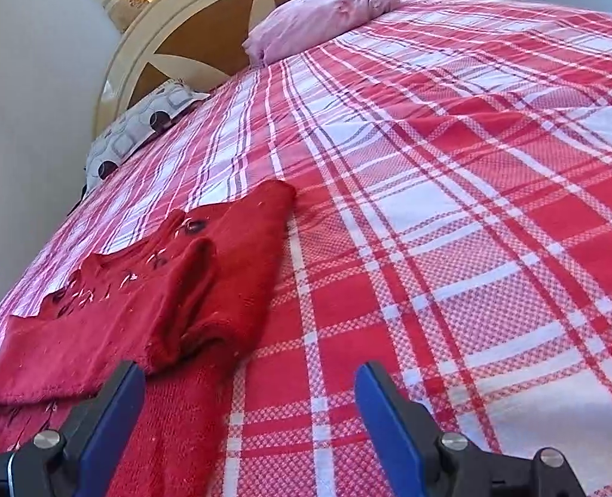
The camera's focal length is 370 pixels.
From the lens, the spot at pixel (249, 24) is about 1422 millimetres away.
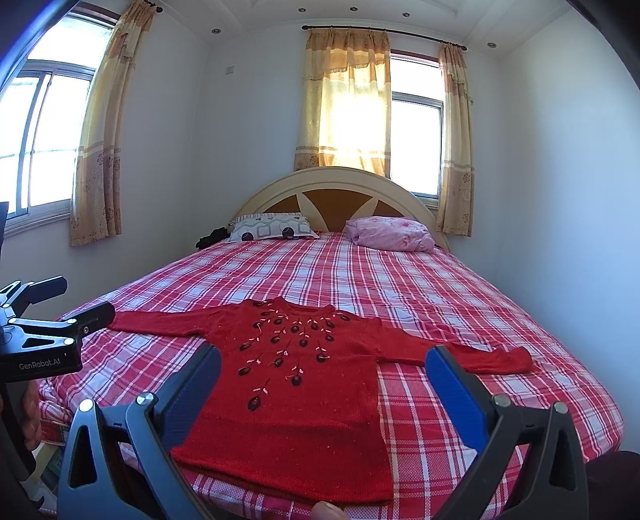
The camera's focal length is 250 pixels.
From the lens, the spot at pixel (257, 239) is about 1584 millimetres away.
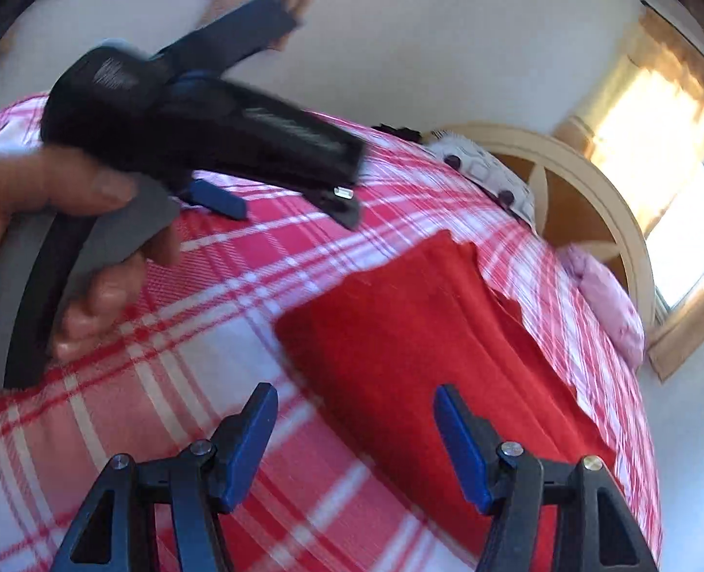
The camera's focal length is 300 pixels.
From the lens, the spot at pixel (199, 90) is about 72 millimetres away.
